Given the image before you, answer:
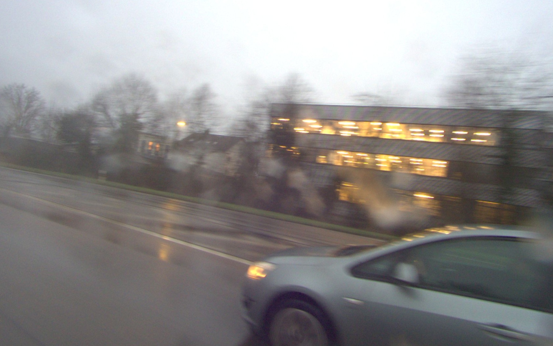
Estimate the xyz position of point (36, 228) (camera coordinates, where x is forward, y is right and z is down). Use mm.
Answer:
(6847, -5156, 1141)

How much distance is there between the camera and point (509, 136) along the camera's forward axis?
17.5 m

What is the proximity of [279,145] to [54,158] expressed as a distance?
29.6 m

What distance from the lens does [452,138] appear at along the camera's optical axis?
690 inches

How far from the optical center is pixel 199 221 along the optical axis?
11.3 m

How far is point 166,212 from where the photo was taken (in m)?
12.5

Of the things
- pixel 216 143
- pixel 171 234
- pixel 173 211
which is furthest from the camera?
pixel 216 143

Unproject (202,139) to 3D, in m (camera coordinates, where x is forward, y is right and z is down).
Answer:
(28.55, -6.55, -2.85)

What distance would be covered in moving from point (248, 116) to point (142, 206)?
11.4 meters

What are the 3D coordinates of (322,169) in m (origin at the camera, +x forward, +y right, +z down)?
(22.30, 3.19, -0.25)

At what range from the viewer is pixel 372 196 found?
20.7 metres

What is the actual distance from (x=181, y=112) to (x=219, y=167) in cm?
745

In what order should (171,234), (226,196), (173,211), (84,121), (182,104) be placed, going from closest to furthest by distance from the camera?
(171,234) → (173,211) → (226,196) → (182,104) → (84,121)

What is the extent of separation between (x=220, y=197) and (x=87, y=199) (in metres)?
11.3

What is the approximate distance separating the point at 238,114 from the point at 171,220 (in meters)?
17.3

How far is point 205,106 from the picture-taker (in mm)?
31536

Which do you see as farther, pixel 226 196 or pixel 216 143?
pixel 216 143

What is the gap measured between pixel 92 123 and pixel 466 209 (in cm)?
3448

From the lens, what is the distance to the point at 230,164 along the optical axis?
86.7 ft

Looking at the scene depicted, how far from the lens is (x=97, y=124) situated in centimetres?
3414

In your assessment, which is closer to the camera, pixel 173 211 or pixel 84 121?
pixel 173 211

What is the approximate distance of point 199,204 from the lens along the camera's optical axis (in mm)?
17698

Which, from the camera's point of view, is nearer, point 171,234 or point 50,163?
point 171,234
